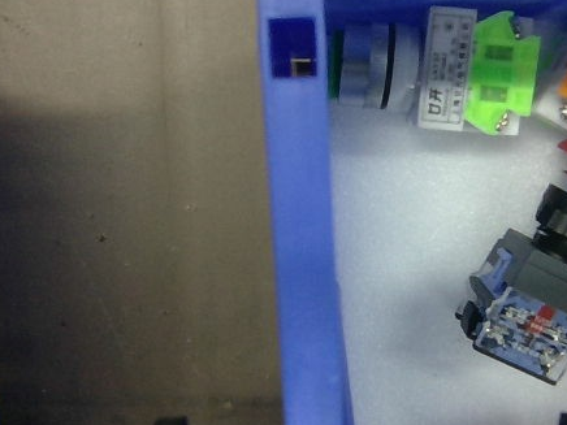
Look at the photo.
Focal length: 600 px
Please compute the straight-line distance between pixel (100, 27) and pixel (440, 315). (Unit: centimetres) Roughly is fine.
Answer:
Pixel (100, 27) and pixel (440, 315) sit about 17 centimeters from each other.
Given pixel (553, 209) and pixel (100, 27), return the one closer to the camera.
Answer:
Pixel (553, 209) and pixel (100, 27) differ in depth, and the closer of them is pixel (553, 209).
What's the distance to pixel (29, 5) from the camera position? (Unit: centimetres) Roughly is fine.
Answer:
From the lens, pixel (29, 5) is about 24 centimeters away.
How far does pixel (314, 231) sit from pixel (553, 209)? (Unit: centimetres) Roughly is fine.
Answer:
The distance of pixel (553, 209) from pixel (314, 231) is about 11 centimeters.
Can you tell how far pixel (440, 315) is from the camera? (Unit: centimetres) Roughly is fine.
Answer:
The range from the camera to pixel (440, 315) is 22 centimeters.
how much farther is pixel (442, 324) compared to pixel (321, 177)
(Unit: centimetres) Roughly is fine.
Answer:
The depth gap between pixel (321, 177) and the farther pixel (442, 324) is 11 centimeters.
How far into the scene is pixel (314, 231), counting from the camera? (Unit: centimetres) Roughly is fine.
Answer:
The camera is separated from pixel (314, 231) by 11 centimeters.
